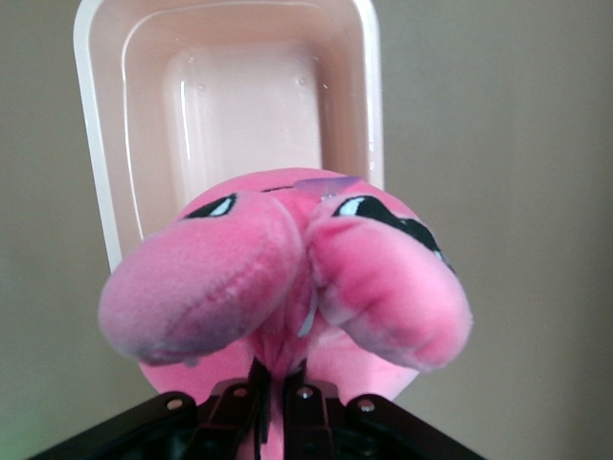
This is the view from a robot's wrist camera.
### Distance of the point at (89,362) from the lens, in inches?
19.0 inches

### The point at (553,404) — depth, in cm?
51.8 centimetres

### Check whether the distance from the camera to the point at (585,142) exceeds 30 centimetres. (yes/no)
yes

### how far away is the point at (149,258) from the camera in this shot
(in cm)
11.3 centimetres

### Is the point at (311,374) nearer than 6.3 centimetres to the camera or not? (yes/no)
no

